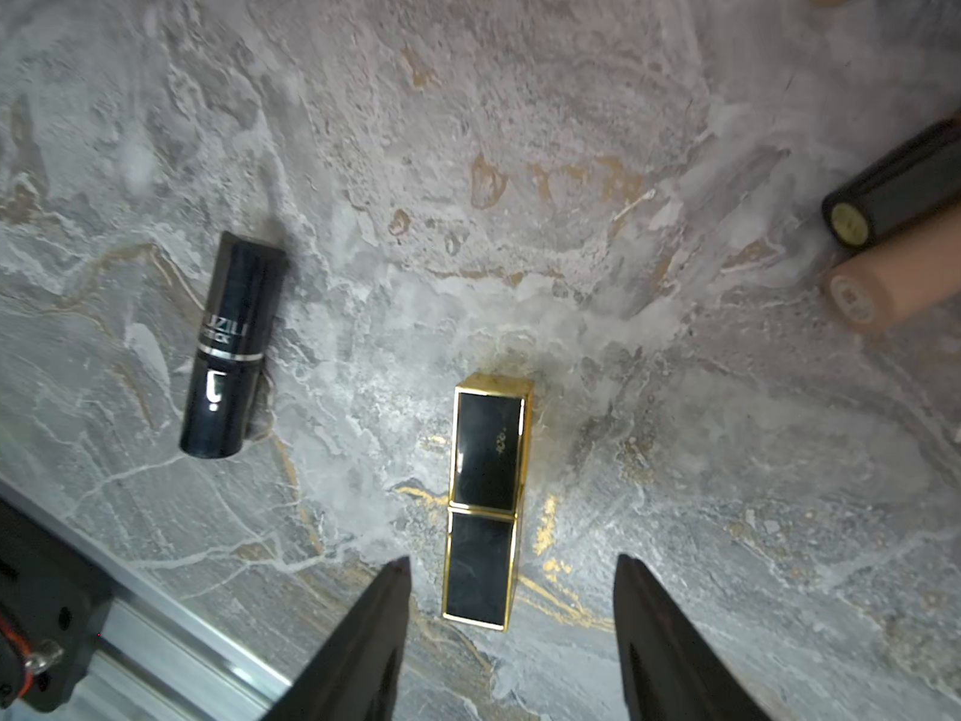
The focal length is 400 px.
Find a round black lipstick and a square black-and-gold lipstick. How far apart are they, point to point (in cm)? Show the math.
Round black lipstick: at (231, 343), depth ≈ 13.9 cm
Square black-and-gold lipstick: at (491, 499), depth ≈ 12.6 cm
Offset across the image ≈ 10.1 cm
Depth offset = 13.9 - 12.6 = 1.3 cm
Straight-line distance = sqrt(offset across the image^2 + depth offset^2) = sqrt(10.1^2 + 1.3^2) = 10.2 cm
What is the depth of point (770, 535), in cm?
13.6
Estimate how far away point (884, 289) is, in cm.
10.8
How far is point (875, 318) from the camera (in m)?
0.112
